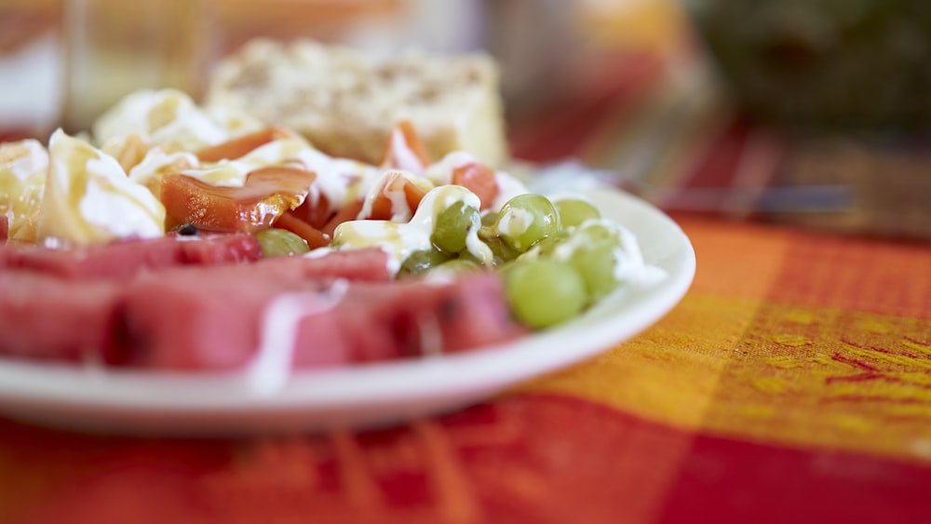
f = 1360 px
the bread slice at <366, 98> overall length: 112 millimetres
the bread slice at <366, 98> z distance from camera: 509 millimetres
